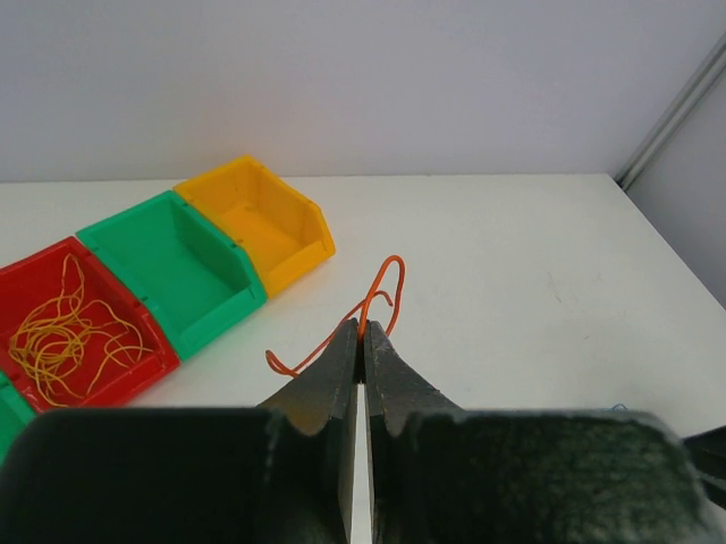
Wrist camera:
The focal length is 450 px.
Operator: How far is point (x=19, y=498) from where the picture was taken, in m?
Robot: 0.030 metres
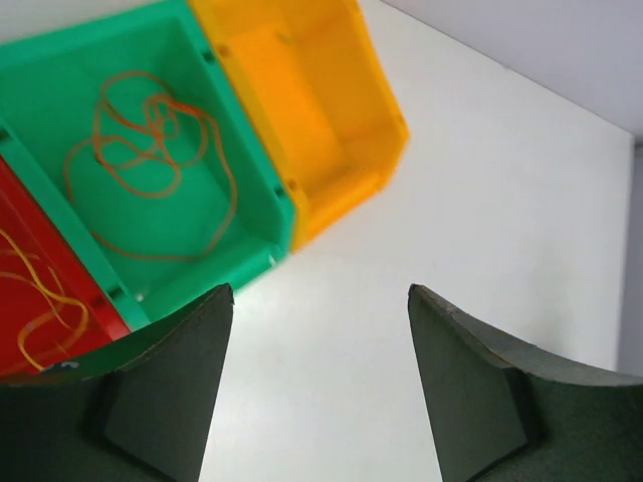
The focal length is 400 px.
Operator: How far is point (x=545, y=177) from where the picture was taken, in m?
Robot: 0.559 metres
